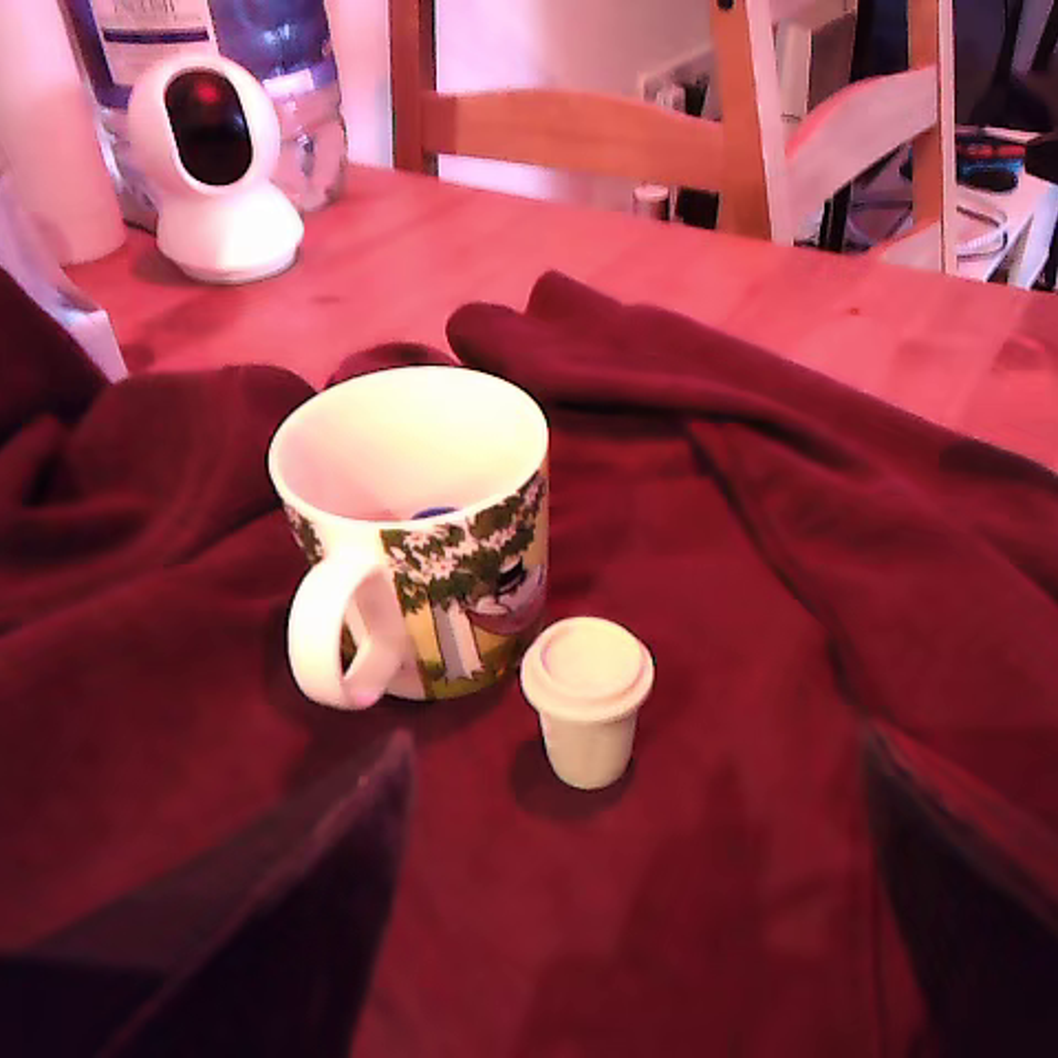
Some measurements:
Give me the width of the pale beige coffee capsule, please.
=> 3.3 cm
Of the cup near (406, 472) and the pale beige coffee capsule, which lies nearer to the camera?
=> The pale beige coffee capsule
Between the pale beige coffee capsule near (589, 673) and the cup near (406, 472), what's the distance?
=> 11.1 cm
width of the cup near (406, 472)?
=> 7.1 cm
